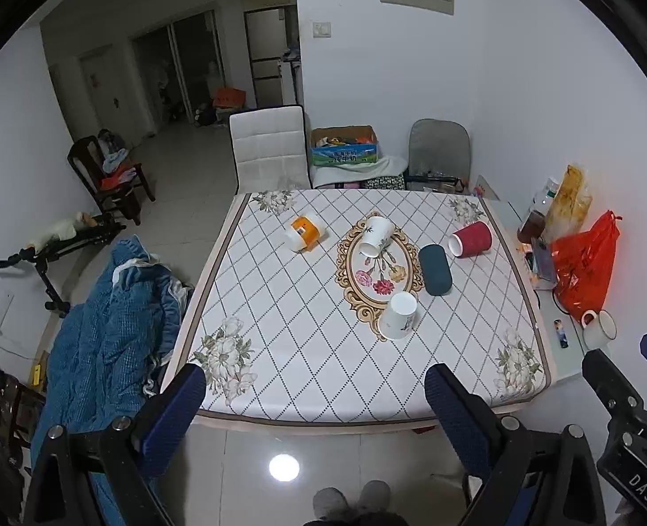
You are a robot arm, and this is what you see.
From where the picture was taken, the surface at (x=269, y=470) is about 871mm away.
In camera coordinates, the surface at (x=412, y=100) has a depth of 1250mm.
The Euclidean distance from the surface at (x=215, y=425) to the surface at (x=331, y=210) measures 650mm.
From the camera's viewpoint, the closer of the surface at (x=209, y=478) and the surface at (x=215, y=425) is the surface at (x=215, y=425).
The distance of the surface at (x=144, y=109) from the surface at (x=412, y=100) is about 4395mm.
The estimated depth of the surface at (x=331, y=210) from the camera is 806mm.
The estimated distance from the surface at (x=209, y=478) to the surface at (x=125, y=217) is 2280mm.
